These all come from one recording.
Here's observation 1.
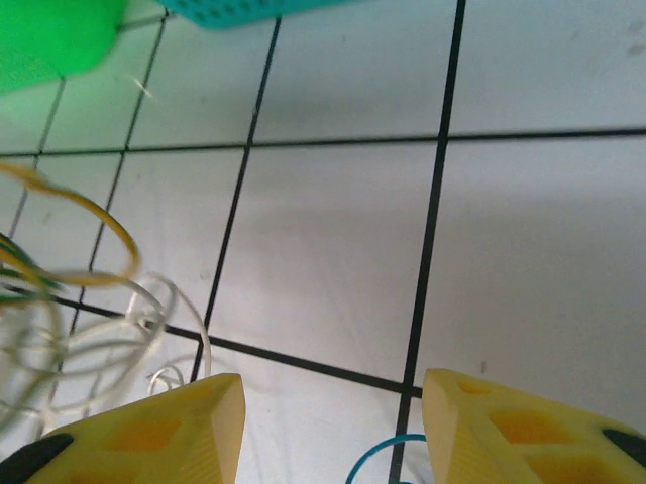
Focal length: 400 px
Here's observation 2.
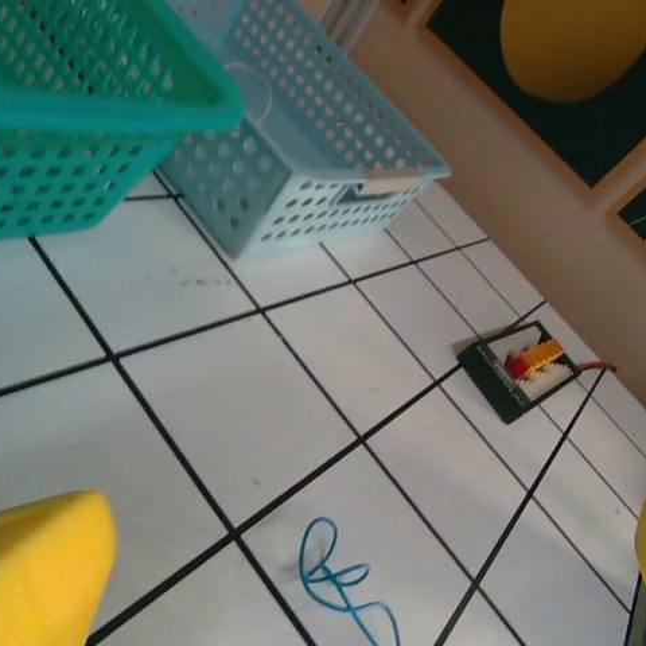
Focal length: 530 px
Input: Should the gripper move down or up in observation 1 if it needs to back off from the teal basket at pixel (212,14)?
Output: down
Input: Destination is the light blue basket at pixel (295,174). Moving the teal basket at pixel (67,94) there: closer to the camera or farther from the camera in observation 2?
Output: farther
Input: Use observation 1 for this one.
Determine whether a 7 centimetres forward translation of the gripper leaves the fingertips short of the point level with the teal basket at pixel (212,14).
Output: yep
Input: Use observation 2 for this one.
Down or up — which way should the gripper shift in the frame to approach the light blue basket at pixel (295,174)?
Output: up
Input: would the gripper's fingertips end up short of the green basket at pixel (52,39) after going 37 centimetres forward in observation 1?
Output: nope
